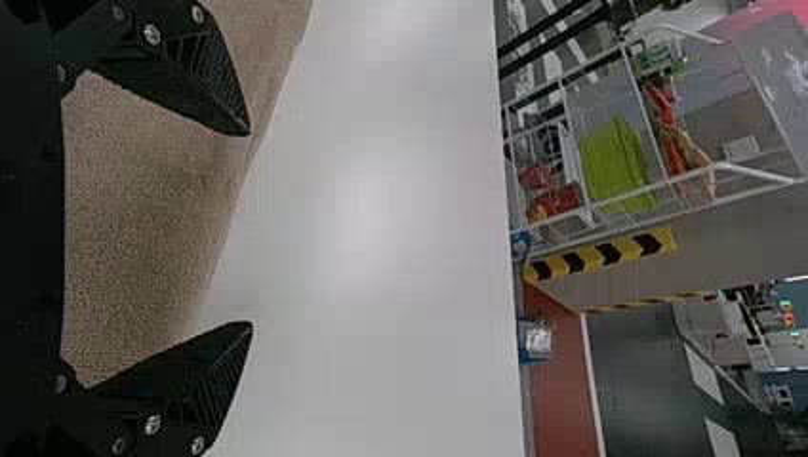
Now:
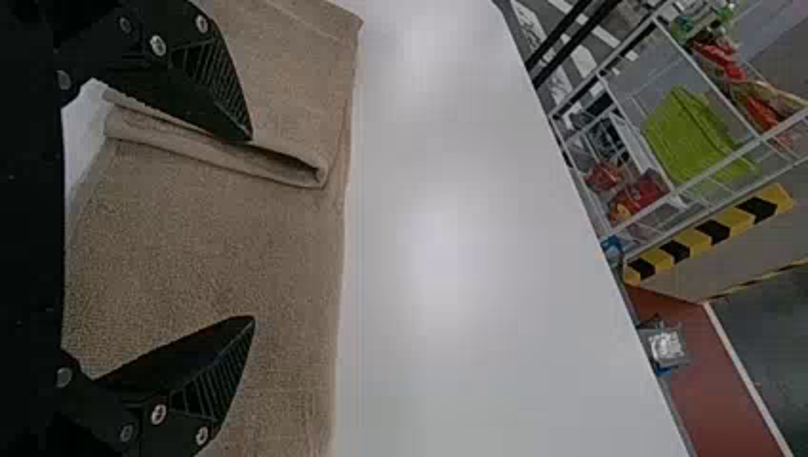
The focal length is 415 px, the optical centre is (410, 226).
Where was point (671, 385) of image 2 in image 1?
[532, 376]
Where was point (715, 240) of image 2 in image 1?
[606, 262]
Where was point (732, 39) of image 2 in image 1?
[677, 91]
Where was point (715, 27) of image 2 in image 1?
[667, 74]
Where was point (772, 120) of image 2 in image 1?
[681, 168]
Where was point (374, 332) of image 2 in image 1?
[277, 211]
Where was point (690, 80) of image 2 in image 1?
[633, 115]
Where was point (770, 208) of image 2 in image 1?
[656, 246]
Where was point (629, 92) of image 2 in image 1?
[581, 108]
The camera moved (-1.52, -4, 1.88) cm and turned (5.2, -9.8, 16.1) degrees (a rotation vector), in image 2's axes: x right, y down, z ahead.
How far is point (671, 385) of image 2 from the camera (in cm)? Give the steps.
Match in image 1: (532, 376)
Lens distortion: small
Without the rotation = (532, 376) rotated by (-5.2, 9.8, -16.1) degrees = (668, 378)
Disparity in y = 378 - 385 = -7 px, too small to triangulate
Depth by eye ~ 217.0 cm
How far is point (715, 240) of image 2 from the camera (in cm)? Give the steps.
Match in image 1: (606, 262)
Lens distortion: small
Without the rotation = (606, 262) rotated by (-5.2, 9.8, -16.1) degrees = (711, 233)
Disparity in y = 233 - 240 = -7 px, too small to triangulate
Depth by eye ~ 195.6 cm
